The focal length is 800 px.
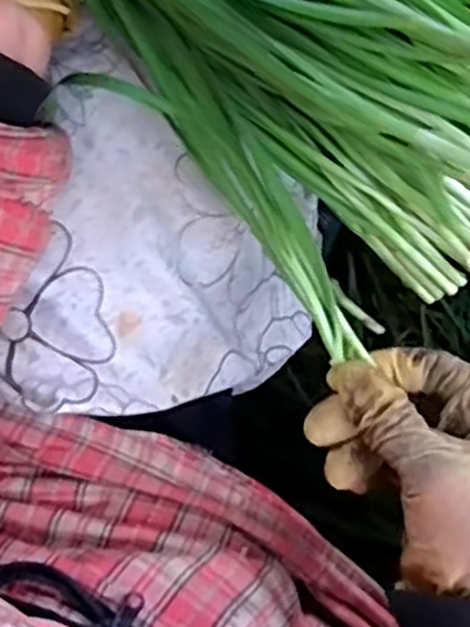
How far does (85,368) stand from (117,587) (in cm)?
10.1

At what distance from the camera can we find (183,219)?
392 millimetres

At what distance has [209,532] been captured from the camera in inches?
14.43

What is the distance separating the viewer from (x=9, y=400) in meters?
0.381

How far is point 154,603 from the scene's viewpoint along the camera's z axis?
1.096ft

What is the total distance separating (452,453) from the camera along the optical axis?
0.974ft

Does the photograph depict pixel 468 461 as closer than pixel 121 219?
Yes

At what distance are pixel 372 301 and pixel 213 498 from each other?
1.106ft

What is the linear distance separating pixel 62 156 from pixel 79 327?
0.088 metres

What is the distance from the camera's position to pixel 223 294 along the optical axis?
0.422 meters

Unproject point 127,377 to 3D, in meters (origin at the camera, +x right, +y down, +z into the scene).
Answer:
(-0.050, 0.030, 0.388)

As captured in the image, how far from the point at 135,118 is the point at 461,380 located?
0.185 metres

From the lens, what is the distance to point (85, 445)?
371 mm

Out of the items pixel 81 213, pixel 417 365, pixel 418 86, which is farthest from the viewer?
pixel 81 213

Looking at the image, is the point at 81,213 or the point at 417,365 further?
the point at 81,213

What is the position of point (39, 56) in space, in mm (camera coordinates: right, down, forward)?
(-75, -99, 309)

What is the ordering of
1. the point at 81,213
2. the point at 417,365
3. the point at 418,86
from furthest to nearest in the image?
the point at 81,213
the point at 417,365
the point at 418,86

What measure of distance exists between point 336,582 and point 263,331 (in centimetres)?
13.9

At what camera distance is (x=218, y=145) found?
0.321 metres

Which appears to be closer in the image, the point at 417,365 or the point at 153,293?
the point at 417,365

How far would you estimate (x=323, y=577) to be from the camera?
15.18 inches

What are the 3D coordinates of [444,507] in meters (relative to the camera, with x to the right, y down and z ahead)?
(0.076, 0.070, 0.289)

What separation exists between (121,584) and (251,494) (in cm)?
7.8
